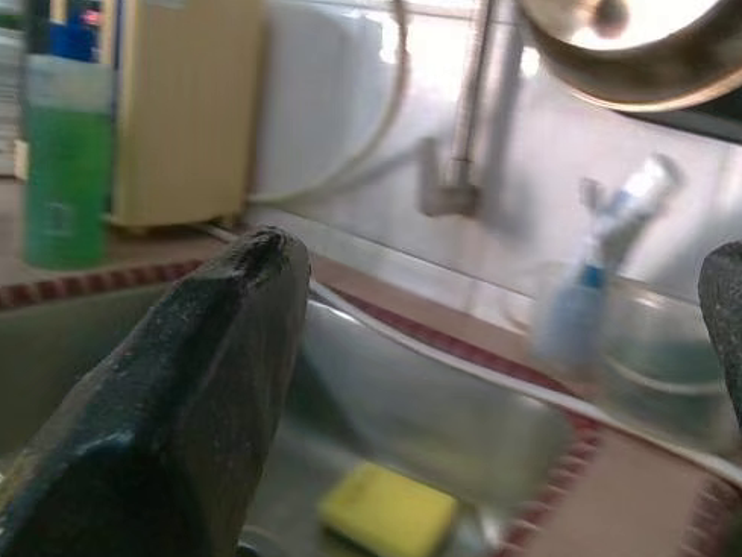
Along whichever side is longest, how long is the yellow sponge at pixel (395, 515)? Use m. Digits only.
0.097
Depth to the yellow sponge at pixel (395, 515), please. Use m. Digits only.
0.492
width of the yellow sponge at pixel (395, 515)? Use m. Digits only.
0.067
